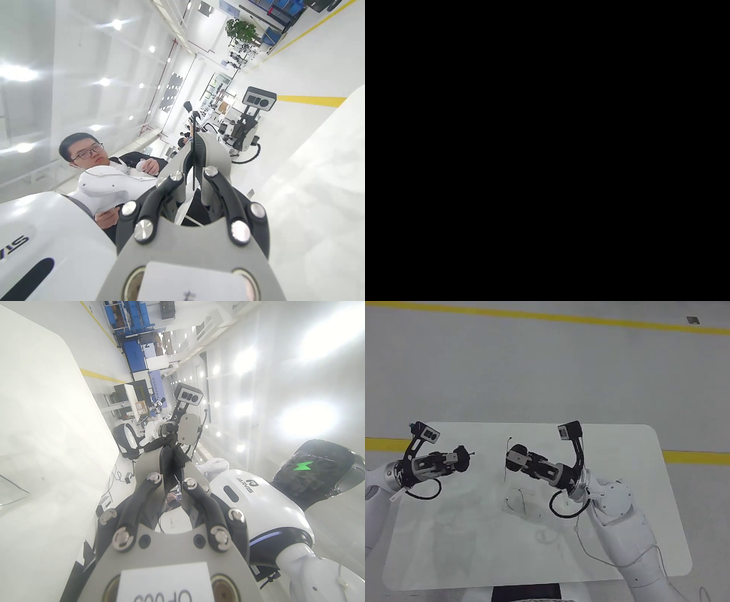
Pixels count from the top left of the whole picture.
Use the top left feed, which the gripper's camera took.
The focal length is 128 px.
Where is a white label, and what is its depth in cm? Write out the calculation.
Location: (194, 281)
Edge pixels: (142, 281), (248, 281)
Size in pixels = 248 − 142 = 106 px
Actual size ≈ 3.9 cm
Depth = focal length × actual size / size in pixels = 128 × 3.9 / 106 = 4.7 cm
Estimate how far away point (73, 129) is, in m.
4.472
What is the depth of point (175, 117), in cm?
805.7
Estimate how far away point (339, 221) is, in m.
0.280
